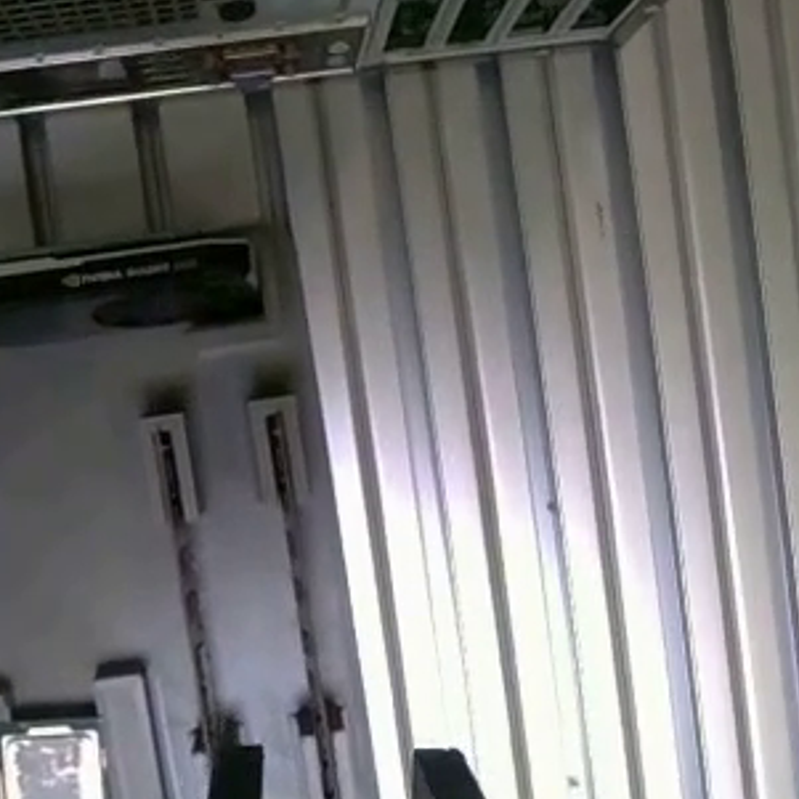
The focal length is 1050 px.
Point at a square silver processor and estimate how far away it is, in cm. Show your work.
Location: (49, 763)
Edges: (1, 775), (104, 775)
Apparent size = 104 - 1 = 103 px
Physical size ≈ 3.5 cm
Depth = focal length · physical size / apparent size = 1050 · 3.5 / 103 = 35.7 cm
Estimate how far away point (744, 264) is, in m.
0.359
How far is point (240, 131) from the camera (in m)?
0.357
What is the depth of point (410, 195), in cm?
35.8
